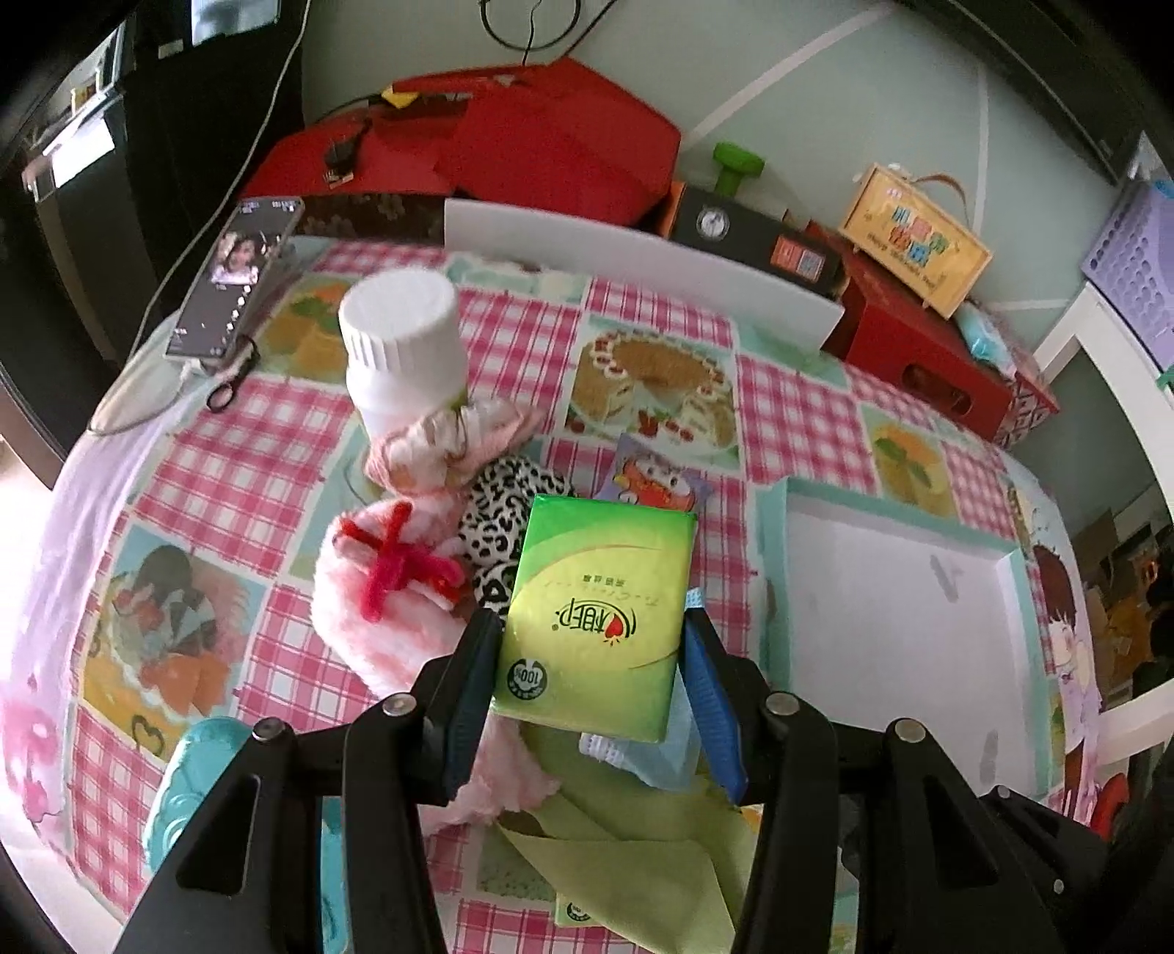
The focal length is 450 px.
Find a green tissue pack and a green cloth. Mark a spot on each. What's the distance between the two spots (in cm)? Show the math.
Green tissue pack: pixel (593, 624), depth ≈ 11.1 cm
Green cloth: pixel (658, 866), depth ≈ 13.0 cm
Gap across the image ≈ 11.1 cm
Depth gap = 13.0 - 11.1 = 1.9 cm
Total distance = √(gap across the image² + depth gap²) = √(11.1² + 1.9²) = 11.3 cm
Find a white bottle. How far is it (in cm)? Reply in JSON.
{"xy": [397, 319], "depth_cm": 15.1}
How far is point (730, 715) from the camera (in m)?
0.08
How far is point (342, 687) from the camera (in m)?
0.17
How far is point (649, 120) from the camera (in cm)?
39.8
